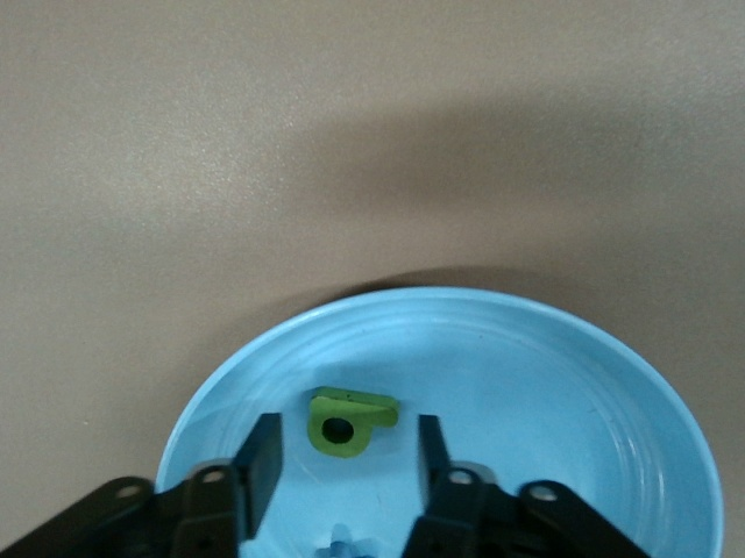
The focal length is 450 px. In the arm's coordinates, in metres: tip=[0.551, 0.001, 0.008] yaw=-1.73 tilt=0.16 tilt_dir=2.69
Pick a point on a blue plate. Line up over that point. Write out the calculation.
Blue plate: pixel (539, 395)
Spot straight below the gripper: (348, 449)
Error right in the image ≈ 0.071 m
Error up in the image ≈ 0.018 m
Image right, in the arm's axes = (cos(yaw), sin(yaw)) = (cos(-1.73), sin(-1.73)) = (-0.159, -0.987)
Image up, in the arm's axes = (-sin(yaw), cos(yaw)) = (0.987, -0.159)
Move = error right · image right + error up · image up = 0.071 · (-0.159, -0.987) + 0.018 · (0.987, -0.159) = (0.006, -0.073) m
Goal = tip + move = (0.551, 0.001) + (0.006, -0.073) = (0.557, -0.072) m
Length of the move = √(0.006² + (-0.073)²) = 0.073 m
Lined up before moving (within 0.02 m)? 0.073 ≥ 0.02, so no
